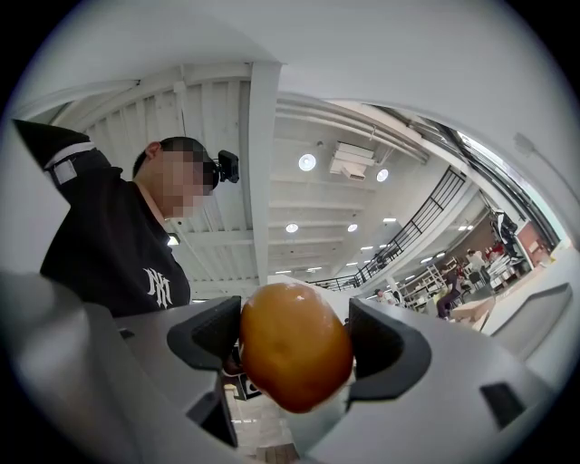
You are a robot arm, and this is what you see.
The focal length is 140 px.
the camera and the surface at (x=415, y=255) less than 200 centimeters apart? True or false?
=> False
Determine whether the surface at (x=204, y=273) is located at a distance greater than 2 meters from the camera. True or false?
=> True
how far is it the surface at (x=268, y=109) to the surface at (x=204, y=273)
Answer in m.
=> 3.351 meters
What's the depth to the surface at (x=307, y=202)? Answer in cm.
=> 529.6 centimeters
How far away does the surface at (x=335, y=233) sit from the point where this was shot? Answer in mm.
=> 6859 millimeters
